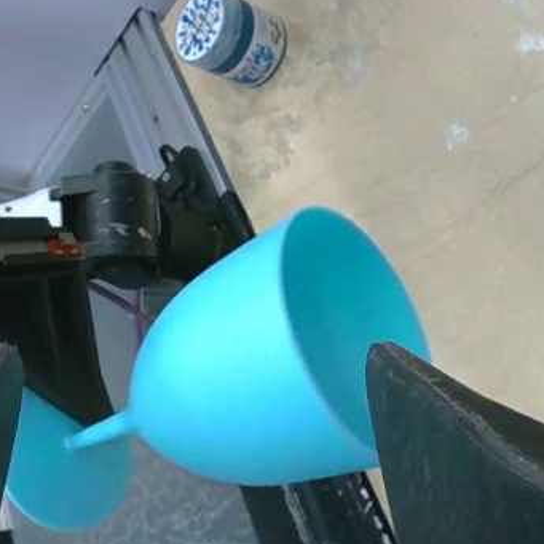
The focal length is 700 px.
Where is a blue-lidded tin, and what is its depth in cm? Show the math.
Location: (228, 32)
Edges: (181, 17), (282, 57)
Size in the image = sqrt((282 - 181)^2 + (57 - 17)^2) = 109 px
True size: about 8.9 cm
Depth = focal length * true size / size in the image = 700 * 8.9 / 109 = 57.2 cm
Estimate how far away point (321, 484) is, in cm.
50.7
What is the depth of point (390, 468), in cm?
13.2
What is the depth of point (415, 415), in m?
0.116
